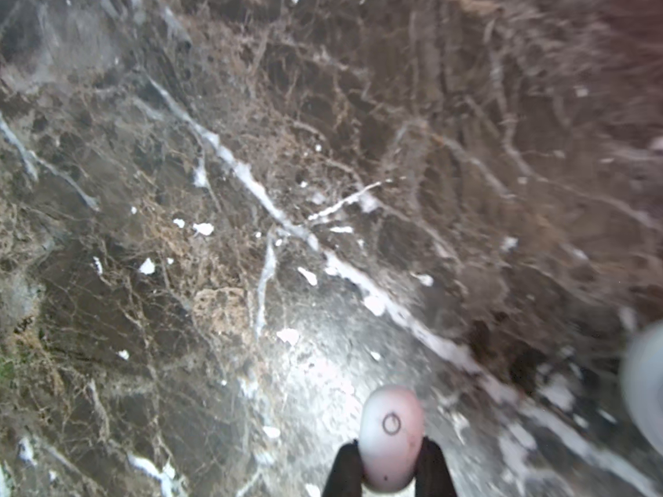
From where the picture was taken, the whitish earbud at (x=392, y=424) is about 3.4 inches away.
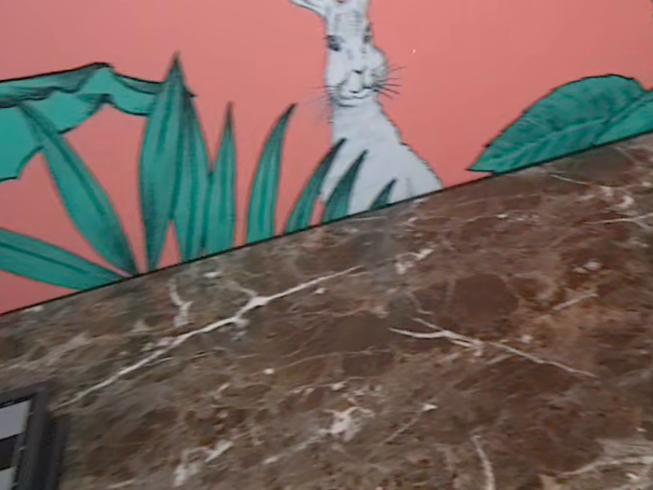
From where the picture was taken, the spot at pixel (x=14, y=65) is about 22.5 inches away.
